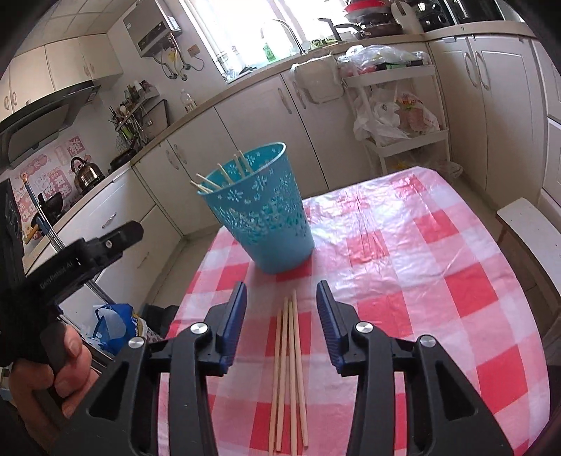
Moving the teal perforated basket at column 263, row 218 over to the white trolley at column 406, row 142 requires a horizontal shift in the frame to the right.
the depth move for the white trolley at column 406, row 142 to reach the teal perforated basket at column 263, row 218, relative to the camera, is closer
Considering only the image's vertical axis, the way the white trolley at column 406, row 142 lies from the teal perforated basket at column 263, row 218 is up.
